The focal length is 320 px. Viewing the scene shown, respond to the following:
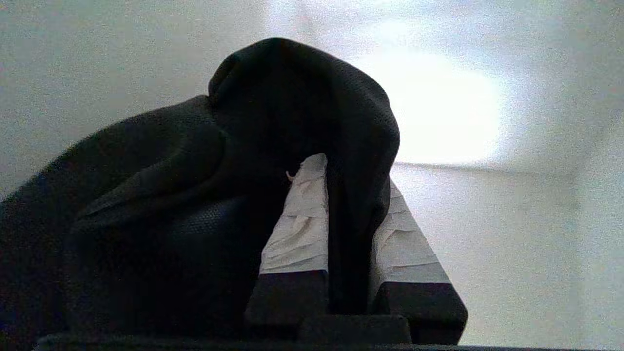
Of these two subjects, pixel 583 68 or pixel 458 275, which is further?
pixel 458 275

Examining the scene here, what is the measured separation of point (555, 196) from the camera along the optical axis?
613 mm

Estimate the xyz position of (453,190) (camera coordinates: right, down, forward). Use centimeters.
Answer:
(30.7, 1.7, 69.3)

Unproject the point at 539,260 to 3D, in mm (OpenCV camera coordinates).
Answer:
(412, 141, 574)

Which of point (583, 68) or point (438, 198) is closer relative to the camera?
point (583, 68)

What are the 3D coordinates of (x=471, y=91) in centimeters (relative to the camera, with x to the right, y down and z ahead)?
(26.6, -15.3, 52.7)

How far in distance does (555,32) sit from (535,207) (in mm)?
343

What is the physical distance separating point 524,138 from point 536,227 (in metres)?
0.174

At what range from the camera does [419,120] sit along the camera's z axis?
621 millimetres

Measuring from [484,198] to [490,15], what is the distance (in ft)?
1.232

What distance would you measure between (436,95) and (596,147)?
279 millimetres

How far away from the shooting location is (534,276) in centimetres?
56.6

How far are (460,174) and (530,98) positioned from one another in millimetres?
234

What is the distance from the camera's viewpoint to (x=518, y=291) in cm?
56.3

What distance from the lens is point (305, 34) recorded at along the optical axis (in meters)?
0.512

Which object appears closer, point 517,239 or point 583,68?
point 583,68

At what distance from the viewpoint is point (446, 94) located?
0.550 m

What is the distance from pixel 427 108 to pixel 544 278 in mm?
365

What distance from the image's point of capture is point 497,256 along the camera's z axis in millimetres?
602

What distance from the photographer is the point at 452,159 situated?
68.9 cm

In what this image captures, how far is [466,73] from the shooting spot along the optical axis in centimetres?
50.2
